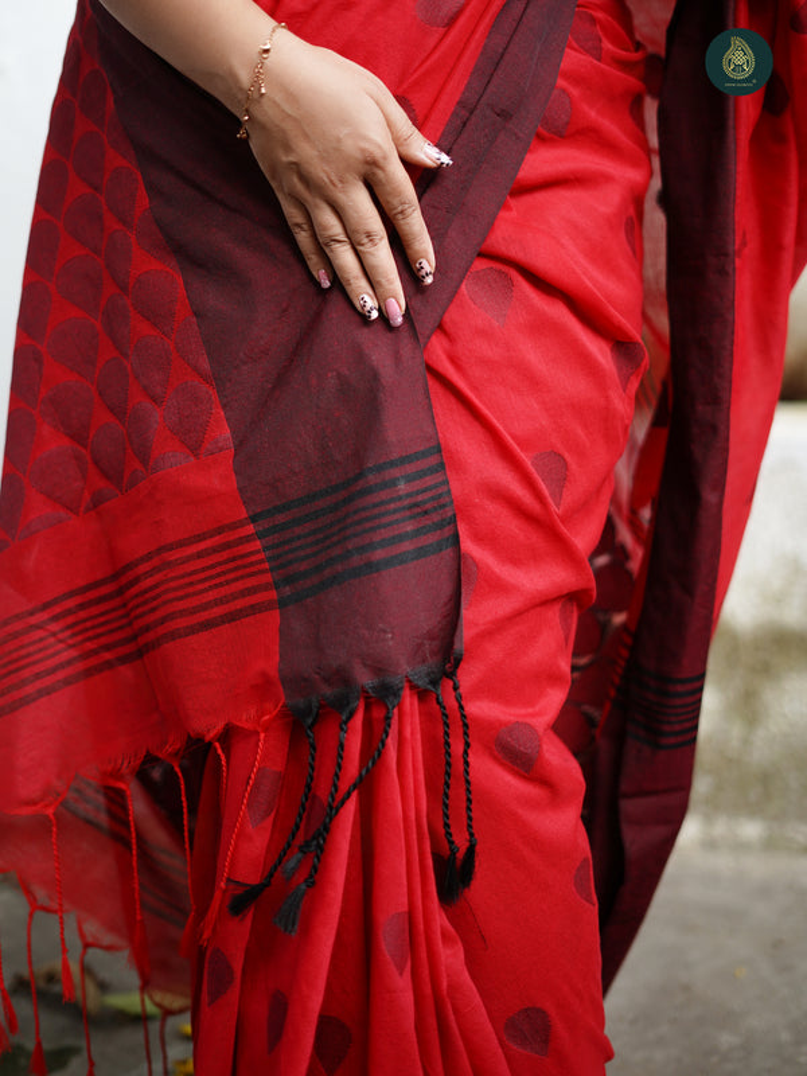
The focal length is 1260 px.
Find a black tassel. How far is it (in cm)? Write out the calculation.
Position in the image: (467, 782)
Endpoints: (453, 663), (470, 884)
Apparent size = √((470 − 453)² + (884 − 663)²) = 222 px
Real size ≈ 11.5 cm
Distance = focal length × real size ÷ apparent size = 1260 × 11.5 ÷ 222 = 65.3 cm
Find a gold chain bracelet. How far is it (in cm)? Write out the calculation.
Position in the image: (257, 78)
Endpoints: (238, 137), (276, 23)
Apparent size = √((276 − 238)² + (137 − 23)²) = 120 px
Real size ≈ 6.1 cm
Distance = focal length × real size ÷ apparent size = 1260 × 6.1 ÷ 120 = 64.0 cm
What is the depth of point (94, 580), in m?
0.734
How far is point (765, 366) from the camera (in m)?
0.866
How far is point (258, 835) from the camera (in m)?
0.664
